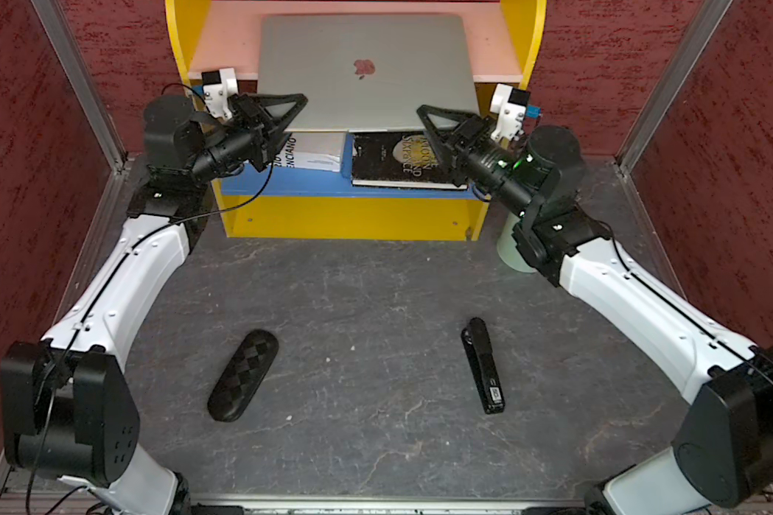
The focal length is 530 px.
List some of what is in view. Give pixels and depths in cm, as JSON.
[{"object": "black glasses case", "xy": [247, 370], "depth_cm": 87.5}, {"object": "white book", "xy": [307, 160], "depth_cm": 99.8}, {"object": "black stapler", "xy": [476, 334], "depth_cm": 90.1}]
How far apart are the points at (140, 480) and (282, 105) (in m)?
0.48
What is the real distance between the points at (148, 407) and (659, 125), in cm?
115.3
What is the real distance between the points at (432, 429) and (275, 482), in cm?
25.5
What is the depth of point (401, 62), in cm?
78.4
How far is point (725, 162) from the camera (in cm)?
95.5
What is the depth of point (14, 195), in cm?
89.4
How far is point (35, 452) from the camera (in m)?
0.45
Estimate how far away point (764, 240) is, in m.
0.87
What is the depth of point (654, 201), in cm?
118.5
